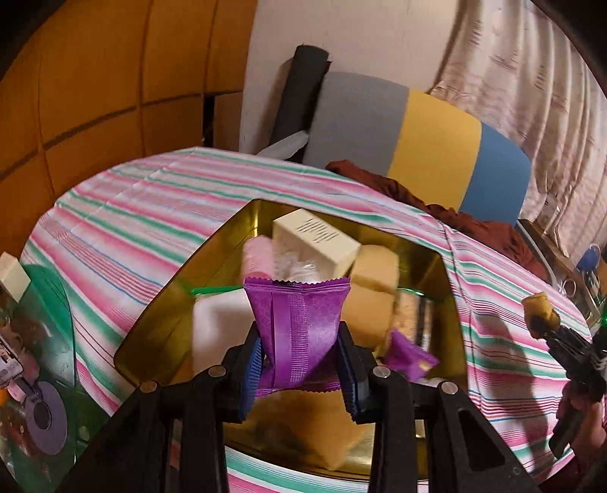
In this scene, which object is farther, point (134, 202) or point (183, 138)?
point (183, 138)

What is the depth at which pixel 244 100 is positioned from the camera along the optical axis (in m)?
1.097

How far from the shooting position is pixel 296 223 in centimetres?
27.0

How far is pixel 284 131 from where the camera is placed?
98.5 cm

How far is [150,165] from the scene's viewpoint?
481 mm

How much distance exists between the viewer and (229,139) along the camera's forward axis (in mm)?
1150

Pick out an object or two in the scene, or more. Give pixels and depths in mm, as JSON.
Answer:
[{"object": "gold-lined box", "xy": [159, 315], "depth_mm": 171}, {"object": "cream carton", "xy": [315, 239], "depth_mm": 251}, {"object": "white packet", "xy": [220, 319], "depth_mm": 167}, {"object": "purple foil sachet", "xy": [296, 330], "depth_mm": 96}]

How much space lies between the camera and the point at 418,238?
378 millimetres

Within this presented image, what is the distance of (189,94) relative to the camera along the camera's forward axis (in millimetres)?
693

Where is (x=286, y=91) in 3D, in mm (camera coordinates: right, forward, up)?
(-58, 901, 843)

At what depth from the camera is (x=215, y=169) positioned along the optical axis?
478 millimetres

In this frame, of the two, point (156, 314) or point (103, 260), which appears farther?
point (103, 260)

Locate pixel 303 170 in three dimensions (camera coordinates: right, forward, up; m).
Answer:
(0.012, 0.513, 0.222)

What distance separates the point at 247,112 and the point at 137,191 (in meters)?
1.082

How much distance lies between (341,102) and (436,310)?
0.932m

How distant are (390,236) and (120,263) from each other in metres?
0.361

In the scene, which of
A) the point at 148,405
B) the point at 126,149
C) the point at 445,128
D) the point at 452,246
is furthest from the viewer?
the point at 445,128

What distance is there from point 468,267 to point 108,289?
0.573m
